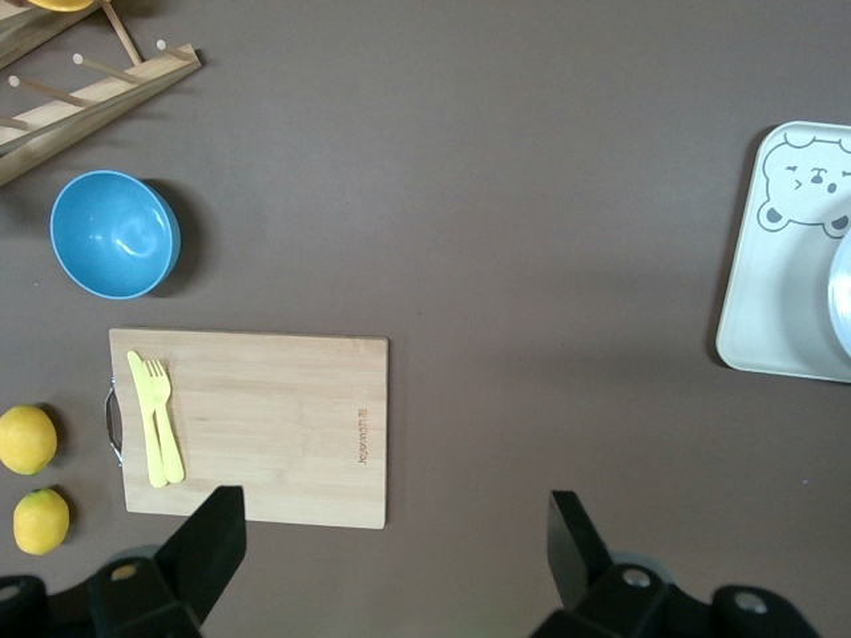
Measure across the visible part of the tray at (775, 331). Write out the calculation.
Physical size ≈ 27.0 cm
Opposite edges: (783, 125), (783, 374)
Size in pixels = 374 - 125 = 249 px
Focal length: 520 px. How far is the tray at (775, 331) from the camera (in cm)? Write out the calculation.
Distance = focal length * physical size / size in pixels = 520 * 27.0 / 249 = 56.4 cm
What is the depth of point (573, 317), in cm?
58.6
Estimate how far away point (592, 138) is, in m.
0.549
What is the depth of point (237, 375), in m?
0.604
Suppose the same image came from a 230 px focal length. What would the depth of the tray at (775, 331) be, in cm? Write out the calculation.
Distance = focal length * physical size / size in pixels = 230 * 27.0 / 249 = 24.9 cm
